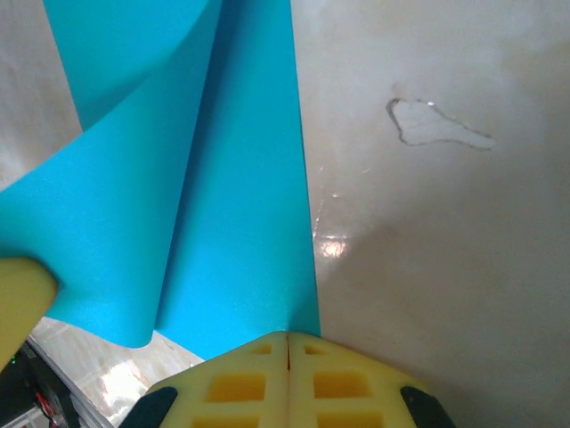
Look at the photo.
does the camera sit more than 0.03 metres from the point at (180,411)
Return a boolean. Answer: true
